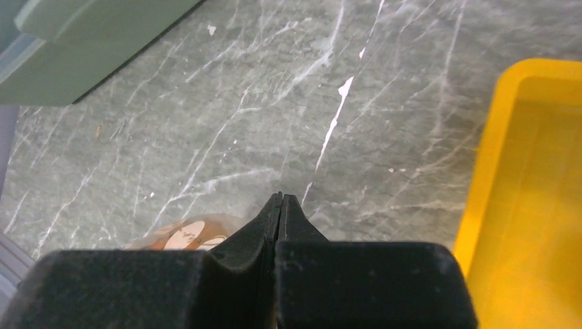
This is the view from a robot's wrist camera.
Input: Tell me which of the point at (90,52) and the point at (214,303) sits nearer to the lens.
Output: the point at (214,303)
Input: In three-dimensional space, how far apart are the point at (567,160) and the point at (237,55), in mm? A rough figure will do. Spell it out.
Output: three hundred twenty-four millimetres
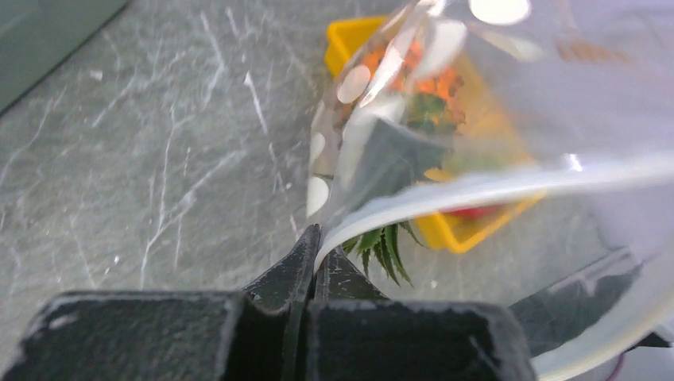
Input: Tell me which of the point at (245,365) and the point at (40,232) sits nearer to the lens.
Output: the point at (245,365)
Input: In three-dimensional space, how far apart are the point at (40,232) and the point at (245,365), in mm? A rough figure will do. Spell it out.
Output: four hundred millimetres
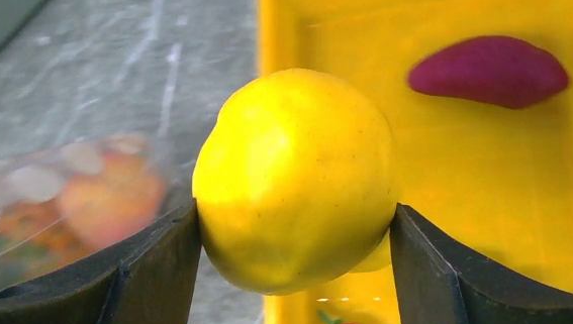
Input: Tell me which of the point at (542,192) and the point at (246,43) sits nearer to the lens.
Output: the point at (542,192)
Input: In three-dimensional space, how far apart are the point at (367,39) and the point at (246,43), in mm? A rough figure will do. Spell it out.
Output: one hundred nineteen millimetres
